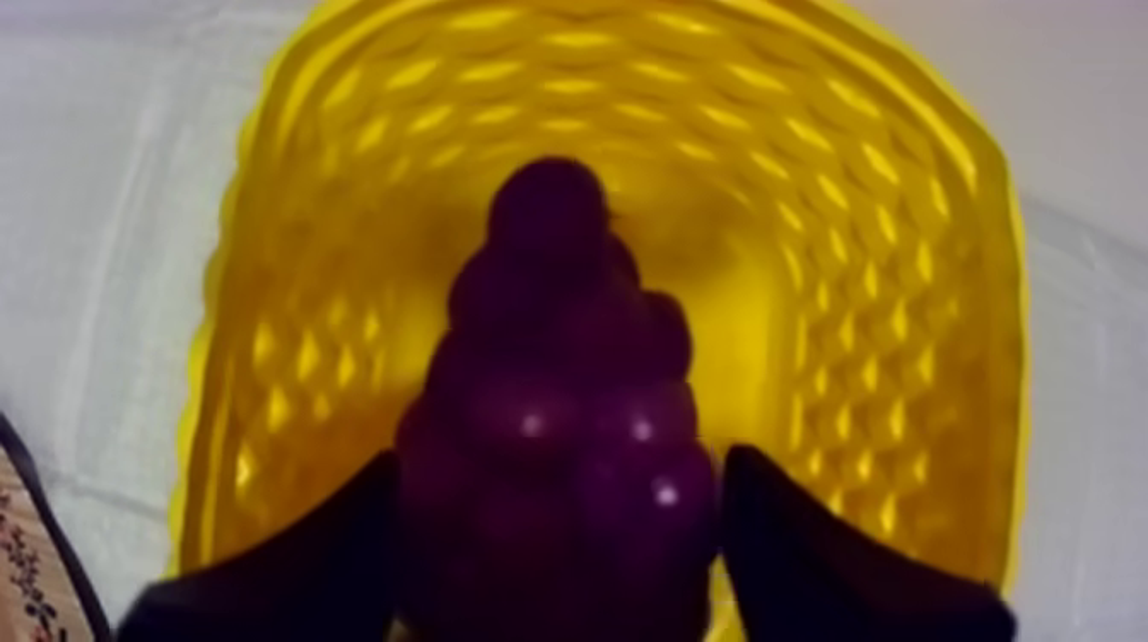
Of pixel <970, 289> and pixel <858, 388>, pixel <858, 388> is lower.
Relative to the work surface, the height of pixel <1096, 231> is 0 cm.
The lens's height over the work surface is 22 cm.
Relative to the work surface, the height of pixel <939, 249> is 8 cm.
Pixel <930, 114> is 9 cm above the work surface.
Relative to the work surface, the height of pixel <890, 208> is 6 cm.
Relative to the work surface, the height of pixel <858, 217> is 5 cm.
